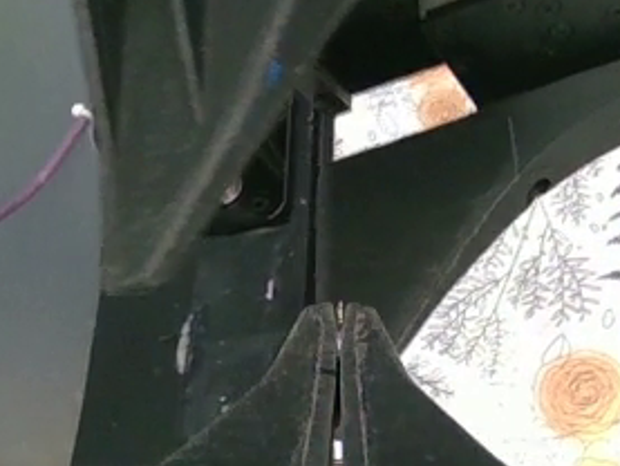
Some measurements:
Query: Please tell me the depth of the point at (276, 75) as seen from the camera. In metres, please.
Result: Approximately 0.164 m.
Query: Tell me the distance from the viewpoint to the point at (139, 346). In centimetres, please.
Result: Estimated at 45.9 cm.
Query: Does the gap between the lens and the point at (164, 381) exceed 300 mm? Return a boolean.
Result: True
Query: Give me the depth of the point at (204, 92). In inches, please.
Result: Estimated at 6.7 in.
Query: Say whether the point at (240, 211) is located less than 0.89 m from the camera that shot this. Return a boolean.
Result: True
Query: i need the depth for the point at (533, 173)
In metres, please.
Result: Depth: 0.234 m.
